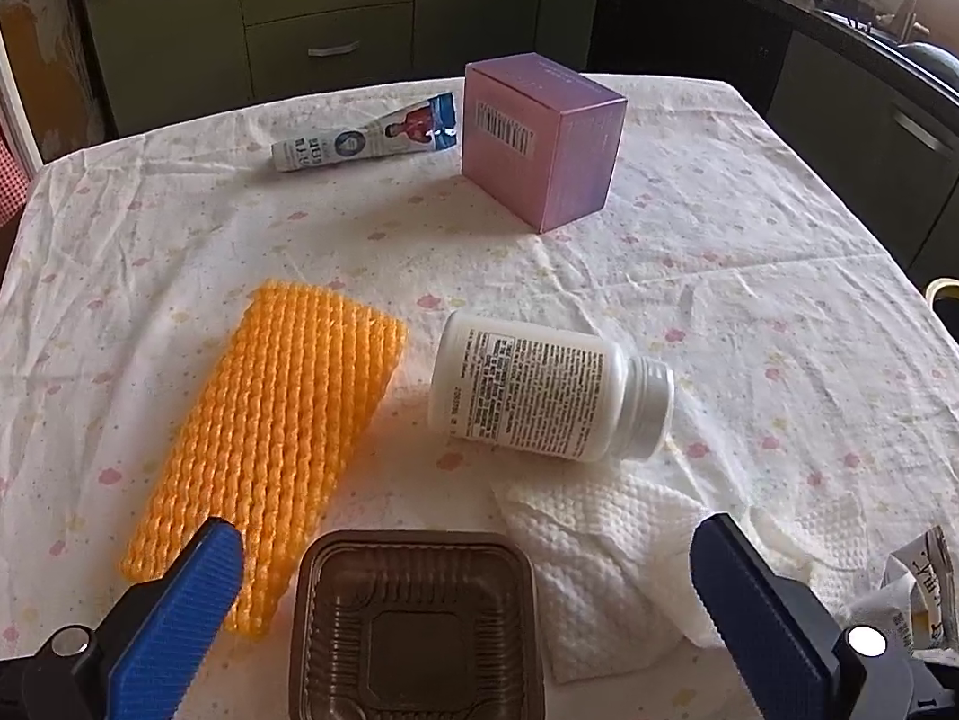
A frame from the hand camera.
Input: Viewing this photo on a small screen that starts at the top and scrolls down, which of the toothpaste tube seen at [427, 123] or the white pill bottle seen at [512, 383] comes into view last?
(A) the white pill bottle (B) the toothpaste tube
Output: A
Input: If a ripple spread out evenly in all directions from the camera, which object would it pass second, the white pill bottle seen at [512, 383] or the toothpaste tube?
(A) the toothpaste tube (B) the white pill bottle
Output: A
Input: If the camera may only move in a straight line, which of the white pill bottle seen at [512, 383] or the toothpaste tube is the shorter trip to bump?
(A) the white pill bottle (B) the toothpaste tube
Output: A
